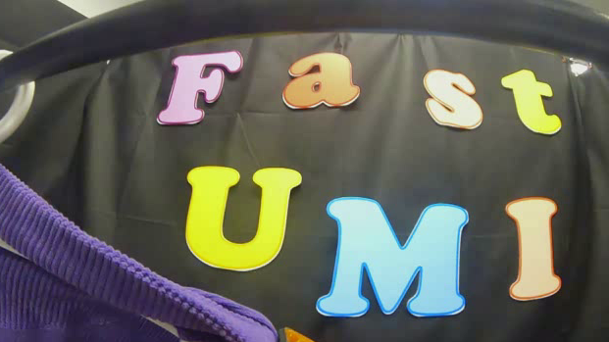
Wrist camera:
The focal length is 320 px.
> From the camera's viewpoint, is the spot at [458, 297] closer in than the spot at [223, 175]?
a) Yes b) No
a
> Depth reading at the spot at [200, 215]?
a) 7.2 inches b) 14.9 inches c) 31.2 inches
c
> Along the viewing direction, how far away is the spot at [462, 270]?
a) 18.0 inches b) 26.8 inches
b
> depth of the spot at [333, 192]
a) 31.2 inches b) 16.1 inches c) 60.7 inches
a
